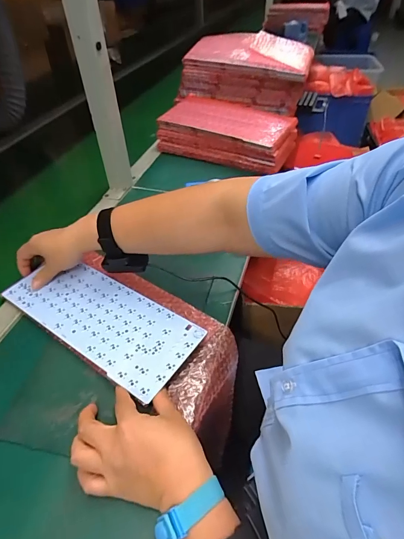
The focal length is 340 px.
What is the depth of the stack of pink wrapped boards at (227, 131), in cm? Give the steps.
Edge pixels: (157, 118), (292, 149)
Real span ≈ 35.5 cm
Span in pixels = √((292 − 157)² + (149 − 118)²) = 139 px
Distance from the camera = focal length × real span ÷ span in pixels = 340 × 35.5 ÷ 139 = 86.8 cm
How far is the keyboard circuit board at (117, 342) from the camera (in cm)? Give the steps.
Edge pixels: (33, 272), (171, 378)
Real span ≈ 25.1 cm
Span in pixels = √((171 − 33)² + (378 − 272)²) = 174 px
Distance from the camera = focal length × real span ÷ span in pixels = 340 × 25.1 ÷ 174 = 49.0 cm
